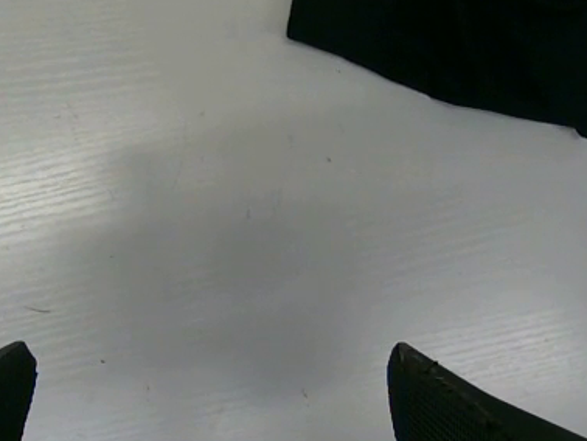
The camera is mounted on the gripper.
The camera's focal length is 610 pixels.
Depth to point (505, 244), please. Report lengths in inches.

Depth: 13.8in.

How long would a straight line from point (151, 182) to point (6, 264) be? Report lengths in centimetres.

Roughly 8.1cm.

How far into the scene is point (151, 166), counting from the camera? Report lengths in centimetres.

29.9cm or so.

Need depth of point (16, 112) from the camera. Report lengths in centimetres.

The camera is 28.2cm from point (16, 112).

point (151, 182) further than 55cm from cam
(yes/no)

No.

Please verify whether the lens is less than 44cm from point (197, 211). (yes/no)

Yes.

